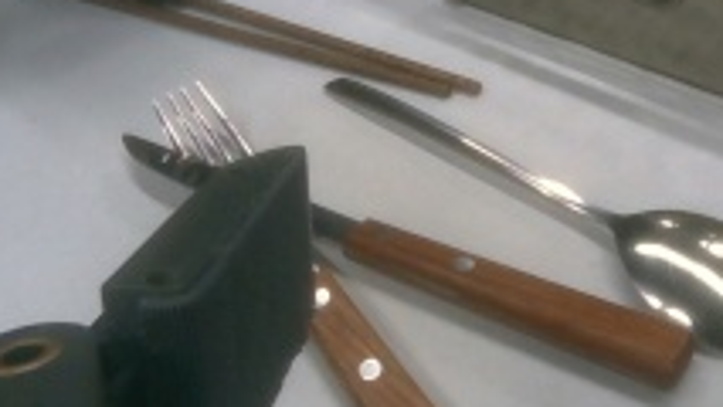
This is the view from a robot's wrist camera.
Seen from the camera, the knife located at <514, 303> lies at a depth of 18.8 centimeters.
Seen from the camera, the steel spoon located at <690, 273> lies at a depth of 19.1 centimeters.
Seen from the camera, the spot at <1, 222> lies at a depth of 27.7 centimeters.
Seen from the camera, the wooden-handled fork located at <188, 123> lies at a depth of 29.4 centimeters.
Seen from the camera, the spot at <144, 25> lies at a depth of 35.2 centimeters.
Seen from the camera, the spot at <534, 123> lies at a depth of 24.9 centimeters.
